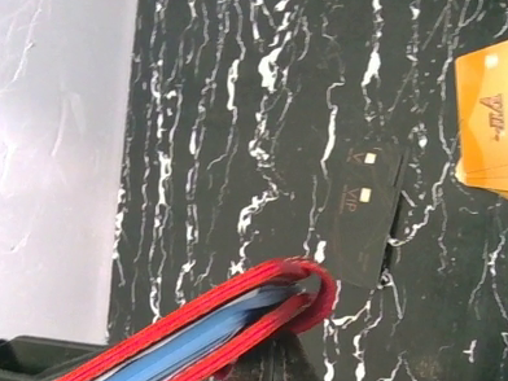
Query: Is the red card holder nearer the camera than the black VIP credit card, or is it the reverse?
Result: The red card holder.
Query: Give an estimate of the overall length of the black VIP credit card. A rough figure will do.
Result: 0.12 m.
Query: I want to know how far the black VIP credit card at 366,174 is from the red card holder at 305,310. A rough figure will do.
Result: 0.36 m.
